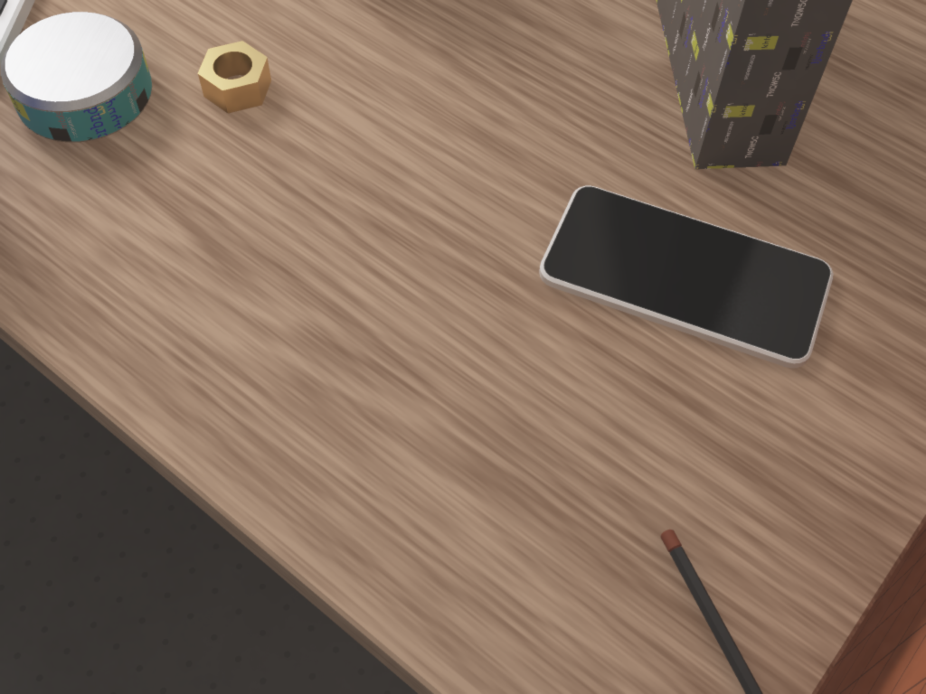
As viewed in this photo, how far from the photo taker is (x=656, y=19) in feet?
2.420

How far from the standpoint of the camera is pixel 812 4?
0.561 meters

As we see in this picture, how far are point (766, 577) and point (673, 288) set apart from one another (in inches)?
6.65

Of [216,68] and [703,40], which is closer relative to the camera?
[703,40]

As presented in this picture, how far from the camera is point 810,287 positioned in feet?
2.008

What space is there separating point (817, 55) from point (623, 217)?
137 mm

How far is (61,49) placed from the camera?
0.665 meters

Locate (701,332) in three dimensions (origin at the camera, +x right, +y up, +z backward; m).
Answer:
(0.131, 0.008, -0.597)

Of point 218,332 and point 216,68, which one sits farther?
point 216,68

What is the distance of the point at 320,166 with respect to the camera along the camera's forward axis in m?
0.664

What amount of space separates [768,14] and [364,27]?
0.282 metres

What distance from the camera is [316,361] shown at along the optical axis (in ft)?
1.940

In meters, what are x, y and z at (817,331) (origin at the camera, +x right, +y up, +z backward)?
(0.195, 0.009, -0.598)

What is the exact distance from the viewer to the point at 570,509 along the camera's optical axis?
548mm

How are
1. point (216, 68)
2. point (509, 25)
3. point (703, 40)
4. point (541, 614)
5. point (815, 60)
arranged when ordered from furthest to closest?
point (509, 25), point (216, 68), point (703, 40), point (815, 60), point (541, 614)

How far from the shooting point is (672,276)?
61.5 cm

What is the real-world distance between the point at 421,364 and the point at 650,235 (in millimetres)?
156
